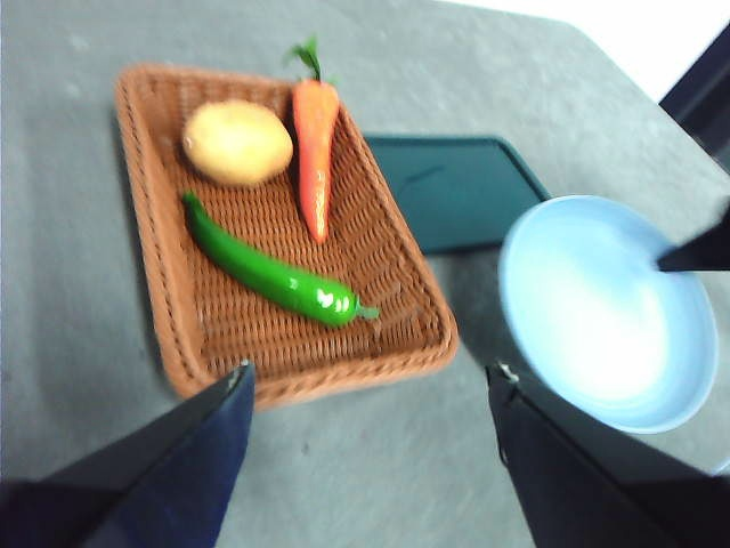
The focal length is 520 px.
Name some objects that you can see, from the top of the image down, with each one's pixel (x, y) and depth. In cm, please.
- orange carrot: [315, 101], 44.5 cm
- yellow potato: [242, 143], 39.6 cm
- dark green tray: [455, 193], 56.6 cm
- green chili pepper: [330, 301], 36.5 cm
- brown wicker basket: [205, 323], 35.2 cm

